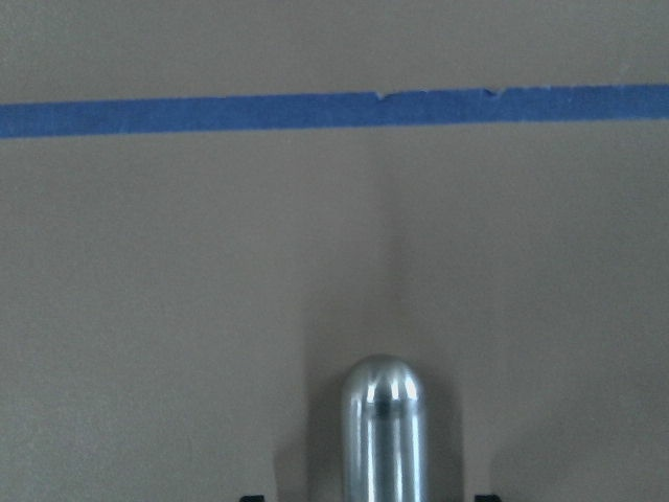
Prompt: Would you say pixel 405,89 lies more than 2.5 in from where the camera is? (Y/N)
Response: Y.

Prompt: How far back from the lens is pixel 353,396? Give it in inches.
Response: 5.8 in.

Prompt: What depth does the camera see pixel 203,70 at? Give it in inches.
Response: 5.6 in.

Prompt: Tell me if pixel 134,311 is beyond 3 in from the camera. (Y/N)
Response: Y.

Prompt: How far does pixel 428,310 lie from the point of view of this shot? Give it in inches.
Response: 5.9 in.

Prompt: Camera-to-pixel 282,169 range? Give it in inches.
Response: 5.7 in.

Prompt: Pixel 361,292 — depth? Give it in inches.
Response: 5.9 in.

